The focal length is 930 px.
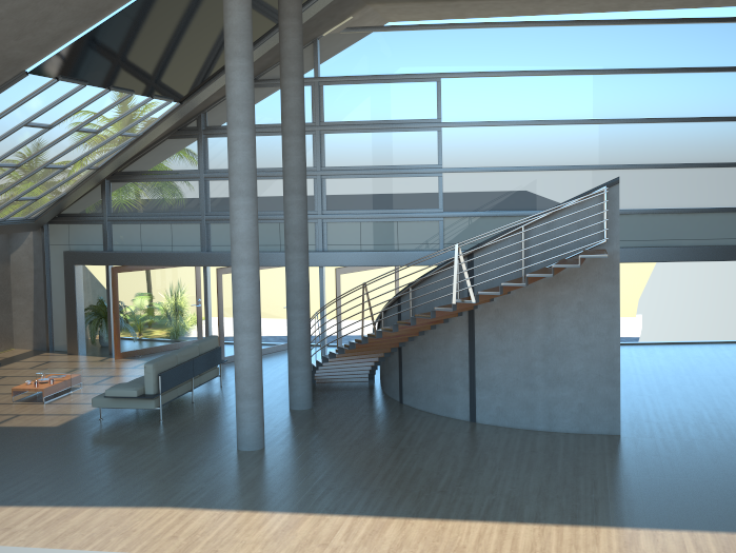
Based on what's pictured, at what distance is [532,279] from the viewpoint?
12.3 m

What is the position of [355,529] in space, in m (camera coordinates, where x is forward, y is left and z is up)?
(9.88, 0.13, -2.64)

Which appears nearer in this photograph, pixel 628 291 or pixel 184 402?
pixel 184 402

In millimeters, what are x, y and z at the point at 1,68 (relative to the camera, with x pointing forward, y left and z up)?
(12691, 4894, 2780)

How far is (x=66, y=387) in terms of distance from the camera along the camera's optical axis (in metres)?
16.9

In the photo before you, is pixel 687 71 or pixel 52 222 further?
pixel 52 222

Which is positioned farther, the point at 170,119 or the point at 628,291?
the point at 628,291

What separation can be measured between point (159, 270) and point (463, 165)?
7245mm

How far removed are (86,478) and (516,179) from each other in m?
10.0

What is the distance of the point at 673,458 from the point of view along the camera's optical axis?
11.9 m

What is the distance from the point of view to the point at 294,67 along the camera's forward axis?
14.7 m

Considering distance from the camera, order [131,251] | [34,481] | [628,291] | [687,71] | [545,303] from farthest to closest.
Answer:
[628,291], [131,251], [687,71], [545,303], [34,481]

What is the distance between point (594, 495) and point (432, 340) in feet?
14.7

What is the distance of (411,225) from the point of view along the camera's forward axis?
61.1 feet

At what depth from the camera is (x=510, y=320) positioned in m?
13.5

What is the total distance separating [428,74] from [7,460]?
10281mm

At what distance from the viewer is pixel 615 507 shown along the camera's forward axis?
33.6 ft

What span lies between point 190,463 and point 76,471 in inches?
55.9

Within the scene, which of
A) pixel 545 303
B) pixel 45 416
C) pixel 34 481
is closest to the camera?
pixel 34 481

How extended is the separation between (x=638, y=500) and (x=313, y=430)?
5.20 metres

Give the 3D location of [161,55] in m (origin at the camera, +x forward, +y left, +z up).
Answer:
(15.04, 3.30, 3.54)

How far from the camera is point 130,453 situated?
1302cm

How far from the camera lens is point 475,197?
60.3 ft
